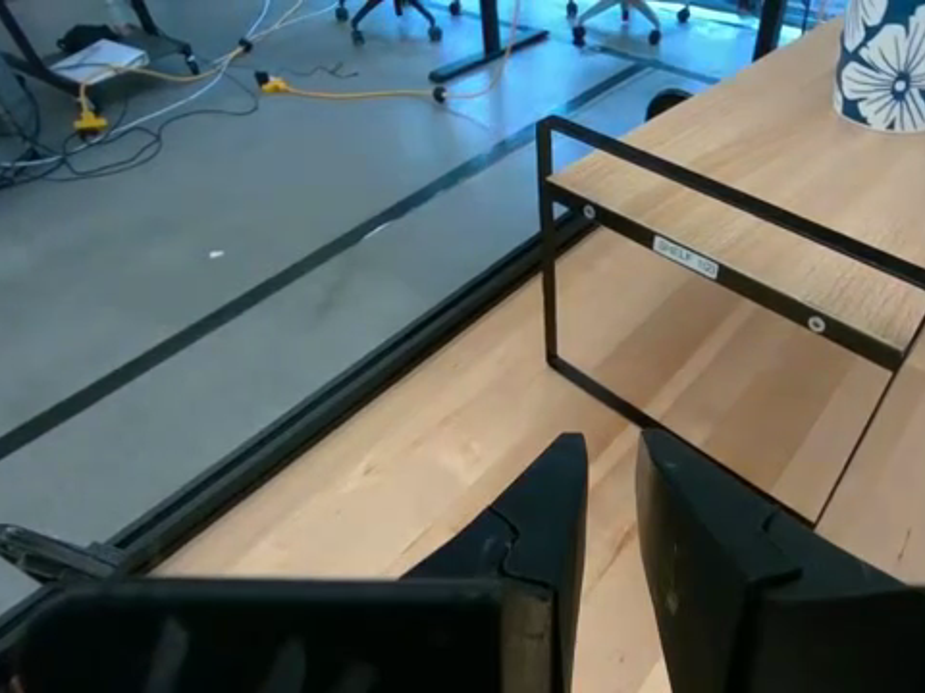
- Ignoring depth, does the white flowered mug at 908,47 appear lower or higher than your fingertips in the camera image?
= higher
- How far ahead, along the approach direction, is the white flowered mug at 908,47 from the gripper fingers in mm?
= 277
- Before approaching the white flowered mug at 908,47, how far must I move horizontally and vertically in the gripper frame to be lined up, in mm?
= right: 180, then up: 98
